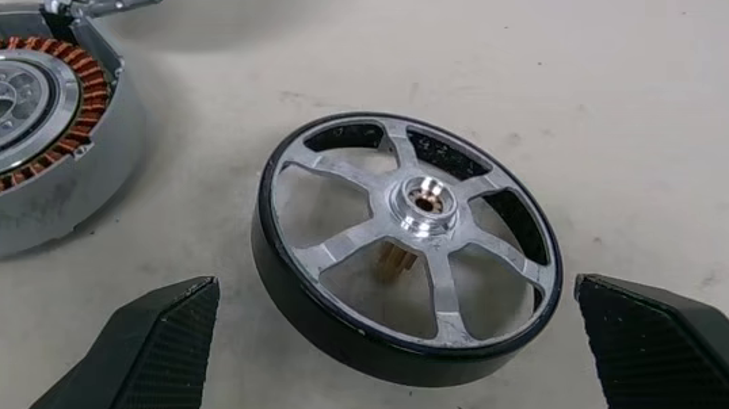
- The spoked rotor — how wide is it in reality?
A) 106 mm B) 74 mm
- B
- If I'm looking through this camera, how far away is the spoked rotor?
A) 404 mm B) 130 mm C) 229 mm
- B
